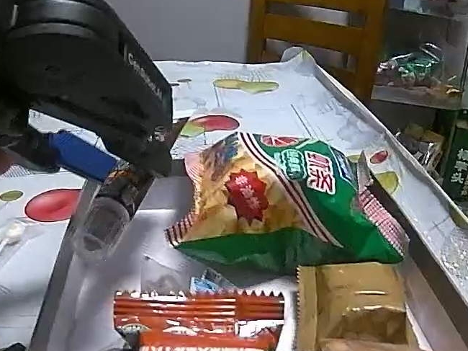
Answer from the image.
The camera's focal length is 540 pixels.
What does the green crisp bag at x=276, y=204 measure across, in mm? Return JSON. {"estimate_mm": 80}
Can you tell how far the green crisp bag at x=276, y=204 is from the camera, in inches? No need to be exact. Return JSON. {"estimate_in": 11}
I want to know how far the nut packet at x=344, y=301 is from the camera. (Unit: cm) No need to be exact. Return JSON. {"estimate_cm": 26}
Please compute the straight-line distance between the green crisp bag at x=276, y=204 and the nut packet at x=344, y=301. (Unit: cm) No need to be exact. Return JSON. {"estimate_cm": 7}
